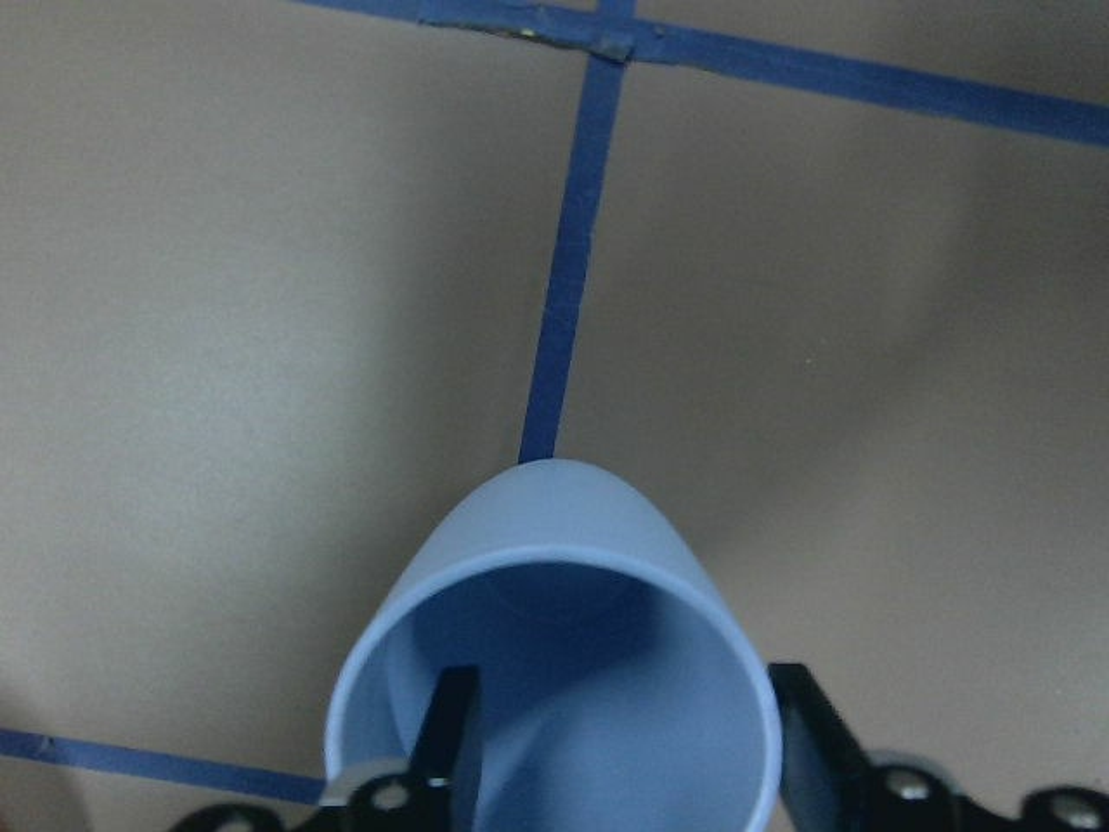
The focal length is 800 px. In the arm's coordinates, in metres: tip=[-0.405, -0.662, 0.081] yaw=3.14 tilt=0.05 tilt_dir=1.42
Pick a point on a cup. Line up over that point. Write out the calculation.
Cup: at (629, 711)
Where the gripper would land: (604, 572)
Error right in the image ≈ 0.003 m
Error up in the image ≈ -0.020 m
Image right, in the arm's axes = (cos(yaw), sin(yaw)) = (cos(3.14), sin(3.14)) = (-1.000, 0.002)
Image up, in the arm's axes = (-sin(yaw), cos(yaw)) = (-0.002, -1.000)
Move = error right · image right + error up · image up = 0.003 · (-1.000, 0.002) + (-0.020) · (-0.002, -1.000) = (-0.003, 0.020) m
New position = tip + move = (-0.405, -0.662) + (-0.003, 0.020) = (-0.408, -0.642) m
Length of the move = √((-0.003)² + 0.020²) = 0.02022 m
Lined up already (within 0.02 m)? 0.02022 ≥ 0.02, so no
